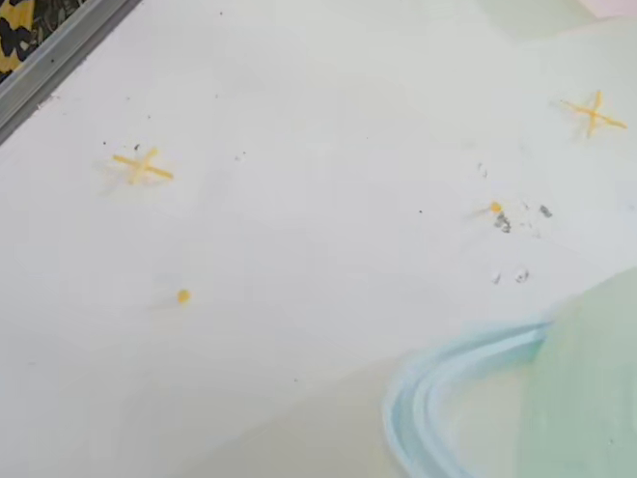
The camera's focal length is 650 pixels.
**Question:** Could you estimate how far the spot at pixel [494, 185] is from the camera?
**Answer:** About 10.4 inches.

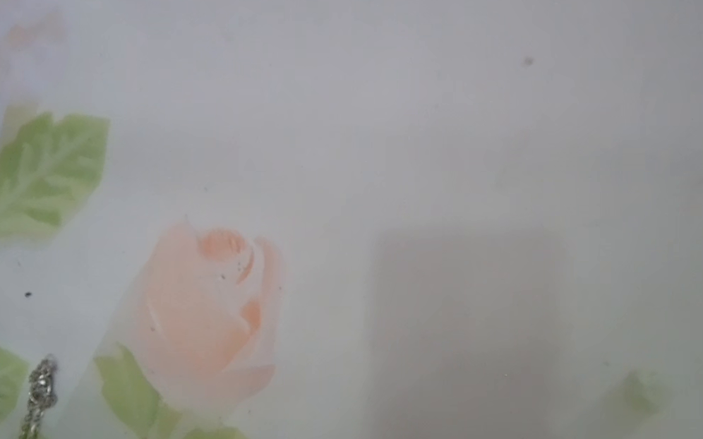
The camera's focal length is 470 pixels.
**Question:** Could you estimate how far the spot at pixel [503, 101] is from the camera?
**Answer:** About 4.4 inches.

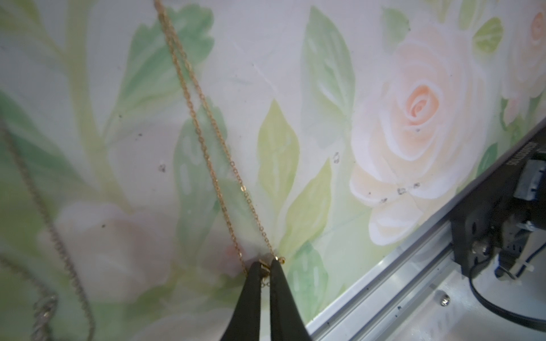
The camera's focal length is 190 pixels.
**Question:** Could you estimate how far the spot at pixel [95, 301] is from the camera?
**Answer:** About 2.9 inches.

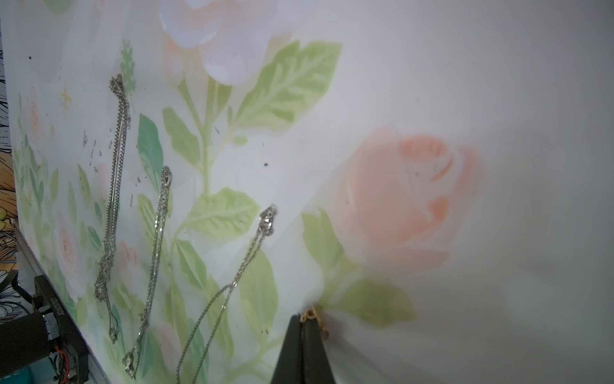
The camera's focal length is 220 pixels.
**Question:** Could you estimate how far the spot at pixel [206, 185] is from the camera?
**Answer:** About 5.0 inches.

